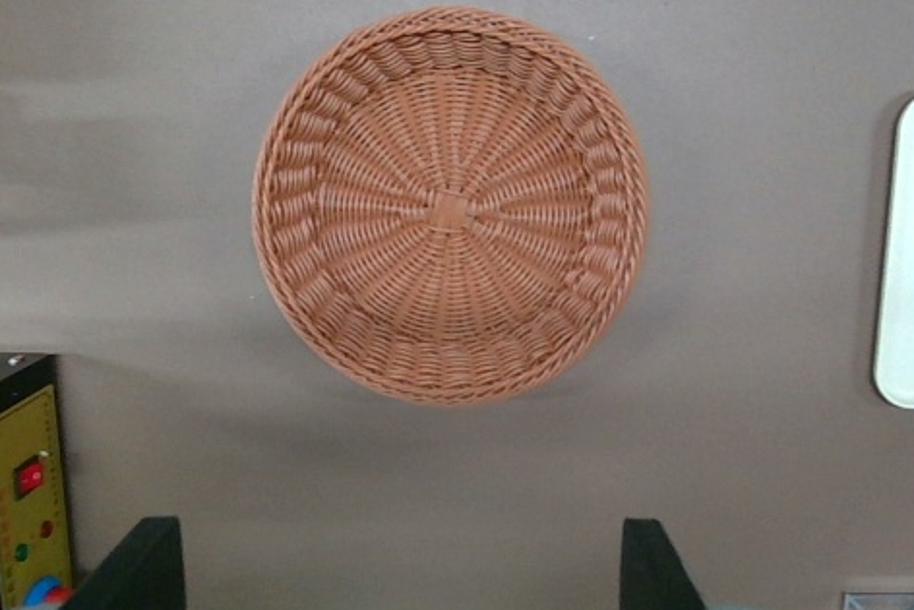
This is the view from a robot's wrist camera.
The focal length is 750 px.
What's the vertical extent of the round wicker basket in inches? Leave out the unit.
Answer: 2.2
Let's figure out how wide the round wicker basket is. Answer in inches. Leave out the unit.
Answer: 11.4
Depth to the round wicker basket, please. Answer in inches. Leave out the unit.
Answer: 23.7
